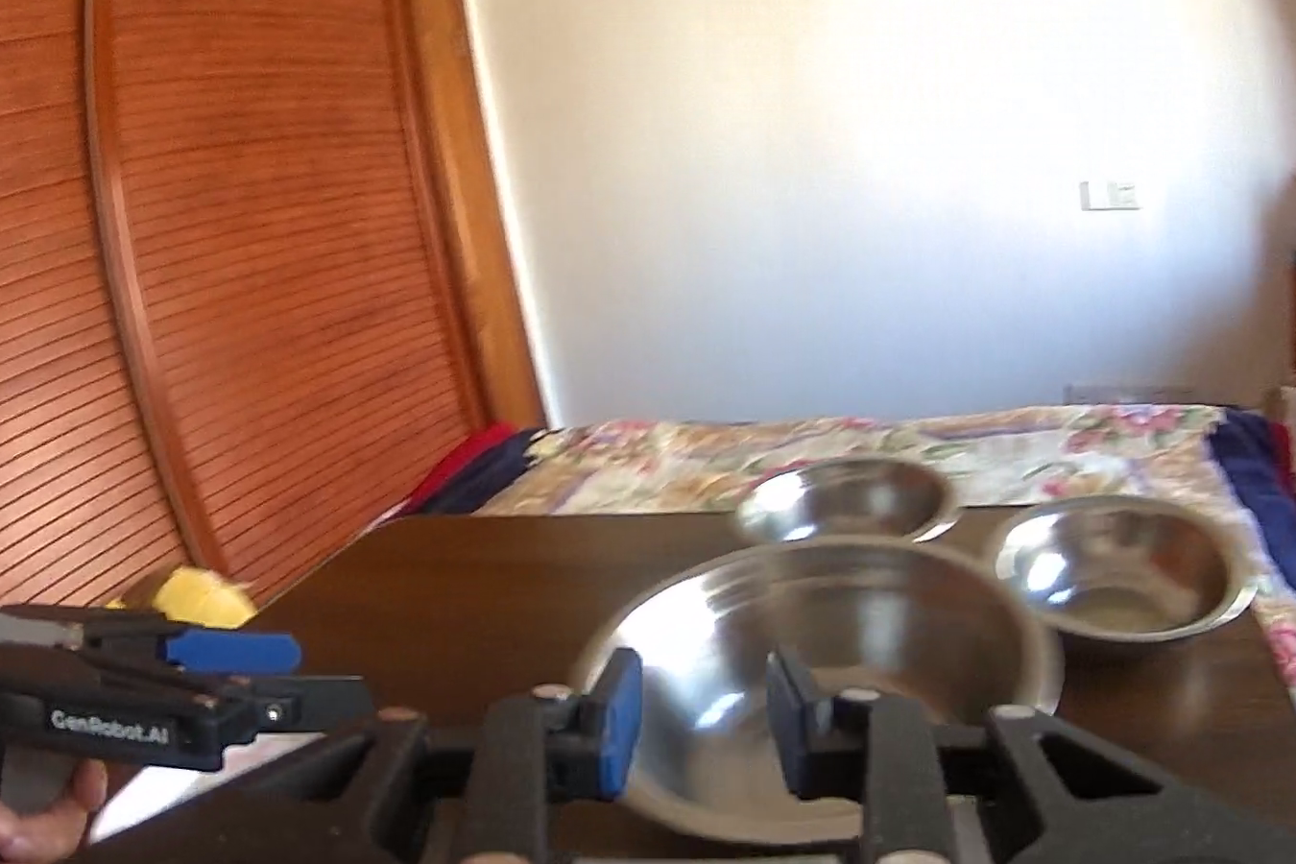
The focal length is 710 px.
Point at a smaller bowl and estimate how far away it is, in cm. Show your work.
Pixel: (894, 497)
Edge pixels: (741, 500), (956, 497)
Apparent size = sqrt((956 - 741)^2 + (500 - 497)^2) = 215 px
Actual size: about 12.4 cm
Depth = focal length * actual size / apparent size = 710 * 12.4 / 215 = 40.9 cm
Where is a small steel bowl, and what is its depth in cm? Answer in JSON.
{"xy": [1117, 571], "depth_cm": 31.8}
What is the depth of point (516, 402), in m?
2.35
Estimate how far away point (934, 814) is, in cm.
6.3
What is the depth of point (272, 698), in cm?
17.1
